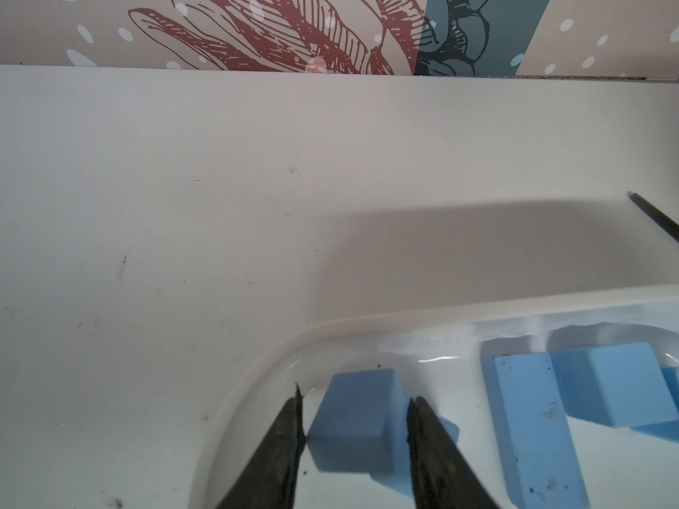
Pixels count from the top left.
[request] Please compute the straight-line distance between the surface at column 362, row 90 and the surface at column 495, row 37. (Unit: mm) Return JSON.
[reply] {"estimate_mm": 115}
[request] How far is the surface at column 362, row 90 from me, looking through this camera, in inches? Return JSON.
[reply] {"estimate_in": 8.4}
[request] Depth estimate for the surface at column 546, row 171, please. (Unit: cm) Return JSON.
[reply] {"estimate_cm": 18.7}
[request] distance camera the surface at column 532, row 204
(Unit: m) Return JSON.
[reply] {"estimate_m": 0.180}
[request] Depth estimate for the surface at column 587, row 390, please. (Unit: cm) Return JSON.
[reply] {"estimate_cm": 12.6}
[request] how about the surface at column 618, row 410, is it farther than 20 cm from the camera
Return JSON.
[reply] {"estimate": false}
